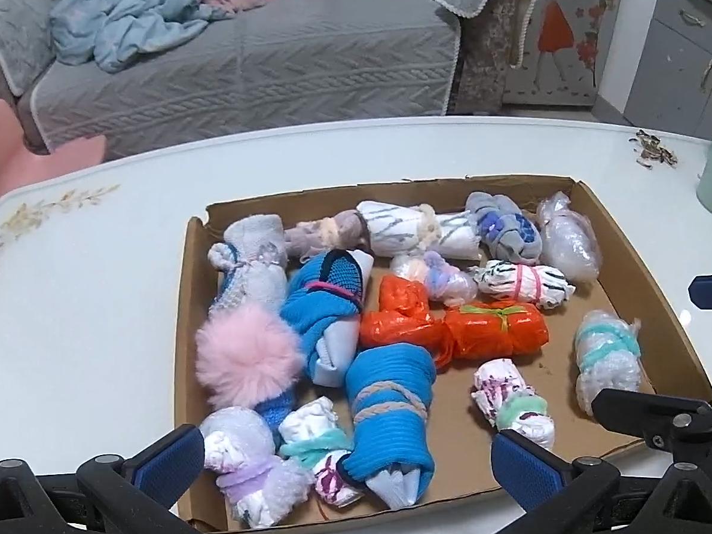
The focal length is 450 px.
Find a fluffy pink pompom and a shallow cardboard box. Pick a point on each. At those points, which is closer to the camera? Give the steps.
Fluffy pink pompom: pixel (247, 353), depth ≈ 22.8 cm
Shallow cardboard box: pixel (460, 436), depth ≈ 25.1 cm
Compare the depths: 22.8 < 25.1
Closer: fluffy pink pompom
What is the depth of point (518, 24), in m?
0.946
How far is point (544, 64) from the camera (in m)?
1.222
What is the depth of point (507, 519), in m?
0.226
